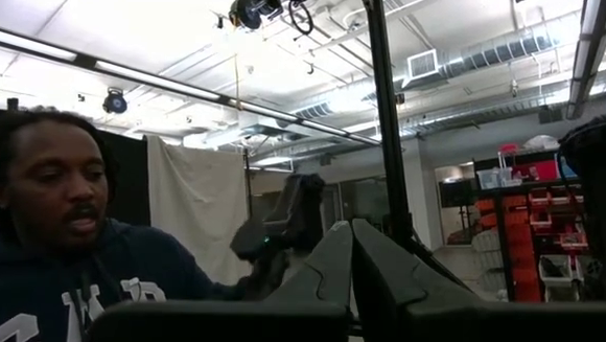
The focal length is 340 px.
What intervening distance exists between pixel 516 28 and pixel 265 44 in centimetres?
258.4

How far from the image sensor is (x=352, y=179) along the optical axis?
4.92 m

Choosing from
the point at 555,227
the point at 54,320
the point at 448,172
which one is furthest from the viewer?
the point at 448,172

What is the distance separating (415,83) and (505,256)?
195.8cm

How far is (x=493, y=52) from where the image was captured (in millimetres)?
3333

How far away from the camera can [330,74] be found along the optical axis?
4044 millimetres

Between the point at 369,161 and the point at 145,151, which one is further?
the point at 369,161

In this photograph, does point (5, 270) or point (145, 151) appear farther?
point (145, 151)

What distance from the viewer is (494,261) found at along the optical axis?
109.44 inches

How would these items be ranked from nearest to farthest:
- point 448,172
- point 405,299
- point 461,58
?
point 405,299
point 461,58
point 448,172

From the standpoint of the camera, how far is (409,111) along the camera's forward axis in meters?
4.84

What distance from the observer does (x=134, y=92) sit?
12.696 feet

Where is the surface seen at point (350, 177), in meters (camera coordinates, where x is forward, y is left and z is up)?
(4.937, -0.695, -0.093)

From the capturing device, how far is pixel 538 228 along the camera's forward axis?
8.024 ft

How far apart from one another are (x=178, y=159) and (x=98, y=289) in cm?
226.8

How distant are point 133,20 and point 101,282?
305.9 centimetres

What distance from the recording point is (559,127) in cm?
449.6

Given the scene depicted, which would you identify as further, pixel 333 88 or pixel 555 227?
pixel 333 88

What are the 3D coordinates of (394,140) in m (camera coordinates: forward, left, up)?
(0.792, -0.215, 0.071)

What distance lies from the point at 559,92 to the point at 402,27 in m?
2.51

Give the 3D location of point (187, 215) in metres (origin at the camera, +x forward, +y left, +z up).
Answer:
(2.620, 0.880, -0.344)

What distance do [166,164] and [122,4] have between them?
4.554 feet

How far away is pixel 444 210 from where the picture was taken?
15.481 feet
